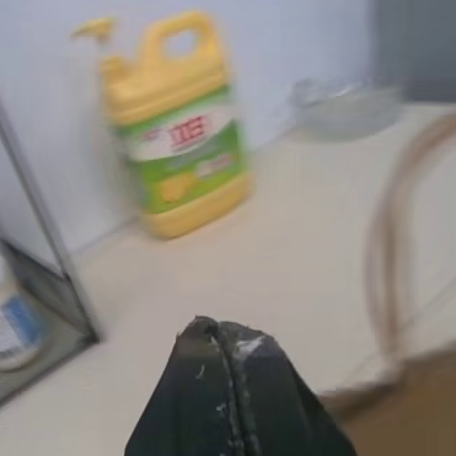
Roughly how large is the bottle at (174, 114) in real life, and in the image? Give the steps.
Physical span: about 21.8 cm
Edges: (148, 29), (208, 220)
Span in the image = sqrt((208 - 148)^2 + (220 - 29)^2) = 200 px
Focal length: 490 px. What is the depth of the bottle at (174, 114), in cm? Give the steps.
Distance = focal length * physical span / span in the image = 490 * 21.8 / 200 = 53.4 cm
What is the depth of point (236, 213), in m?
0.62
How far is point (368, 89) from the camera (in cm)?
75.5
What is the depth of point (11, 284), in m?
0.44
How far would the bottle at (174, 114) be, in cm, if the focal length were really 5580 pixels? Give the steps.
Distance = focal length * physical span / span in the image = 5580 * 21.8 / 200 = 608.2 cm
